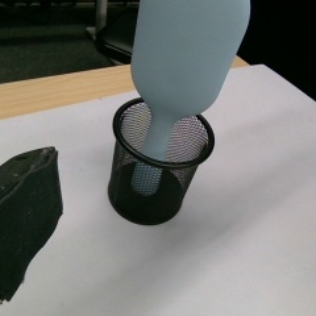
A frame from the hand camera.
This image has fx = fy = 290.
### Nearer to camera: the point at [77, 149], or the hairbrush seen at [181, 66]?
hairbrush seen at [181, 66]

### Say the depth of the cup seen at [161, 172]. I need it in centimetres. Digits only.
23.1

### Tell which is farther away: the point at [141, 192] or the point at [99, 190].
point at [99, 190]

